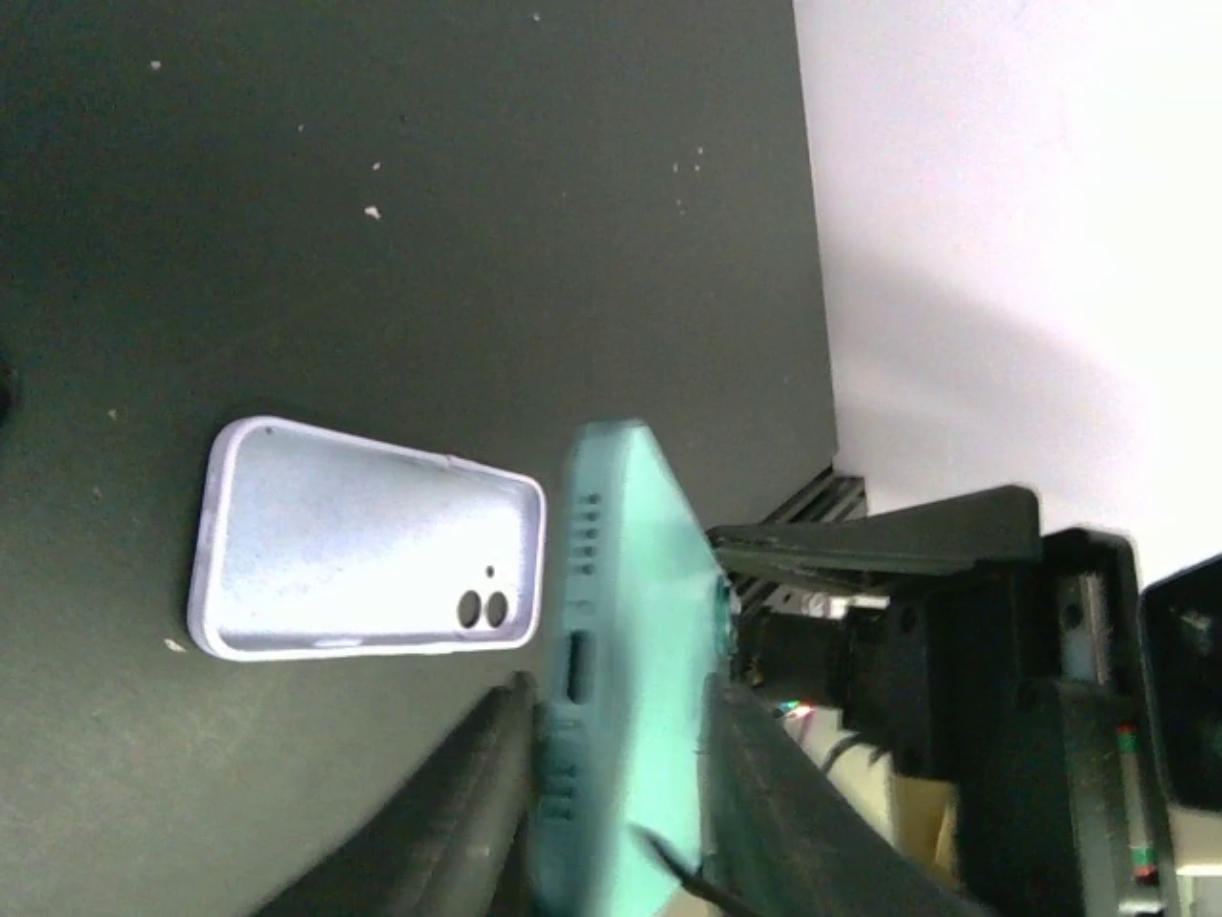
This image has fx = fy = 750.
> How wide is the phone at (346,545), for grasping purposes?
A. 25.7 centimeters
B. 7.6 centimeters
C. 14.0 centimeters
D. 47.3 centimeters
B. 7.6 centimeters
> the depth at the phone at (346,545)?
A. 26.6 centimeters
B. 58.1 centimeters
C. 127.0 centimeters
A. 26.6 centimeters
